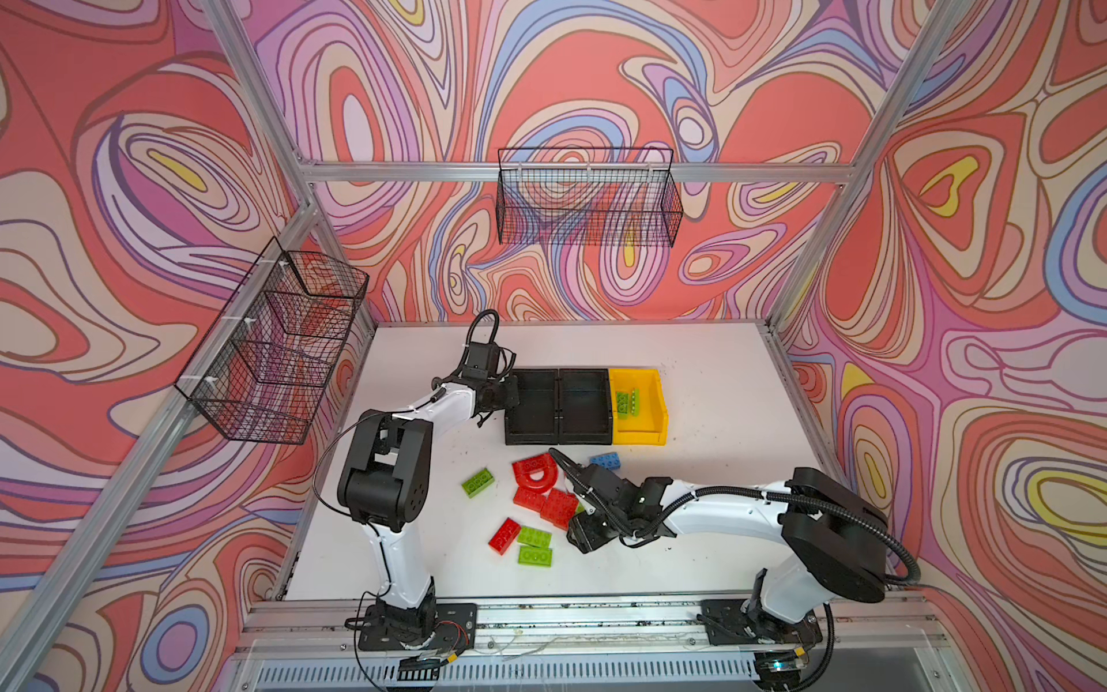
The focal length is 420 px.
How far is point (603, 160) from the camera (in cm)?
94.0
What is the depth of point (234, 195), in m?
0.753
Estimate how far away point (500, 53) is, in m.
0.791
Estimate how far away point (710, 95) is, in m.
0.849
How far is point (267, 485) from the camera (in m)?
0.820
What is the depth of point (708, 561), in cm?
82.3
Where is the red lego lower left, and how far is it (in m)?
(509, 529), 0.837 m
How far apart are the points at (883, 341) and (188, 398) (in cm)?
122.3
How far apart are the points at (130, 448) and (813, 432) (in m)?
1.293
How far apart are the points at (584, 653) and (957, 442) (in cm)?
72.0
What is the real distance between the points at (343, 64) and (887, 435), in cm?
127.2
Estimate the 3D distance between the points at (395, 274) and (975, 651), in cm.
140.0
